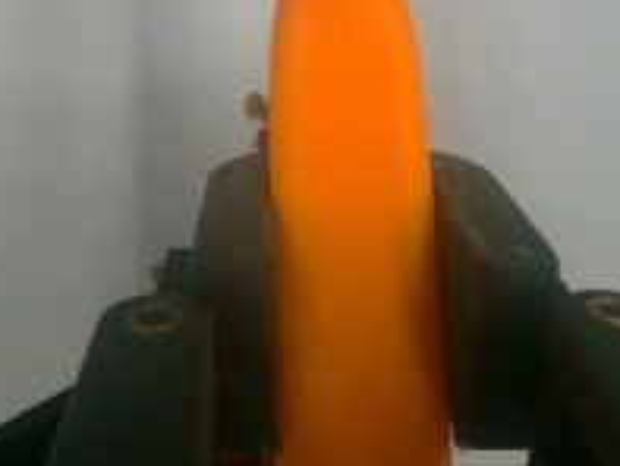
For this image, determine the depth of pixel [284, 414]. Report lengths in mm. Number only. 83
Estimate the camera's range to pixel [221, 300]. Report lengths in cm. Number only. 7.6
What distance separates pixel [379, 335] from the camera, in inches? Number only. 3.3
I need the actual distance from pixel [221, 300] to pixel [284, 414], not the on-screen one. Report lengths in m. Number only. 0.018
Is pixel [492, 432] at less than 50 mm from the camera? no
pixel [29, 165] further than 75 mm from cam yes
